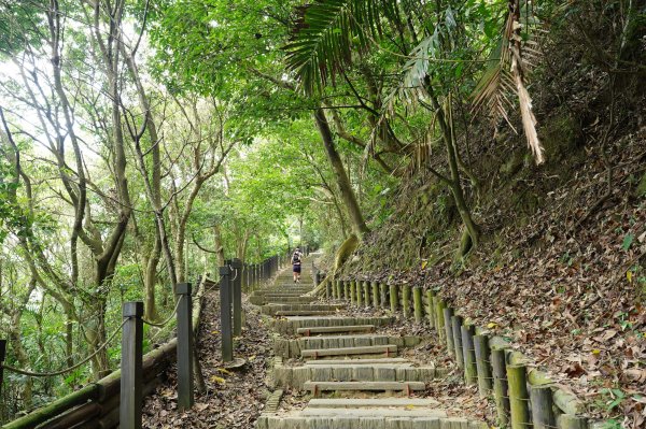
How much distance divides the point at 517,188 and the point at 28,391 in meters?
8.30

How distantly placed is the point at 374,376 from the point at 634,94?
496 centimetres

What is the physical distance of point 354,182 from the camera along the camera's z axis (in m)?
18.0

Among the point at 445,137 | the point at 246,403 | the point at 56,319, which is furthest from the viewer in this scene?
the point at 56,319

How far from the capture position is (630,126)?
5.73 meters

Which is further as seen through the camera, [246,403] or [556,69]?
[556,69]

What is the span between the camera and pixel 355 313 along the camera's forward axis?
9.02m

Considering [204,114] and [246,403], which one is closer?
[246,403]

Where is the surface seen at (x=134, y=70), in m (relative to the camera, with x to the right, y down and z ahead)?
(-2.30, -1.76, 5.49)

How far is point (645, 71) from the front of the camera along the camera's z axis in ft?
18.1

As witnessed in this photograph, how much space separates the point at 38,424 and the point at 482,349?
11.8 ft

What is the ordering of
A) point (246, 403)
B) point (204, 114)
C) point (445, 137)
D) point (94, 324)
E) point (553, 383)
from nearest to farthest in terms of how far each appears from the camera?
point (553, 383), point (246, 403), point (445, 137), point (94, 324), point (204, 114)

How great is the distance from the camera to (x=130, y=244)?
1494cm

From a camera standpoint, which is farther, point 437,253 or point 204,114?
point 204,114

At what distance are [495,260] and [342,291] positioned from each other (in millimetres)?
5465

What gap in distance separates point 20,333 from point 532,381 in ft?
28.4

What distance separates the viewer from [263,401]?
5305 mm

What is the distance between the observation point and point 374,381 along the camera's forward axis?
546cm

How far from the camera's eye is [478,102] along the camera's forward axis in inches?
82.0

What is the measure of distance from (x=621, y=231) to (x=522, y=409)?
2170 millimetres

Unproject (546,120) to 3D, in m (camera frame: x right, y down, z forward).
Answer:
(3.60, -1.51, 7.28)

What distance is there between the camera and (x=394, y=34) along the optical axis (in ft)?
24.5

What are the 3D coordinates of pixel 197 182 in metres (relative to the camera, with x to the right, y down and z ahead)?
(-2.64, -0.68, 9.51)
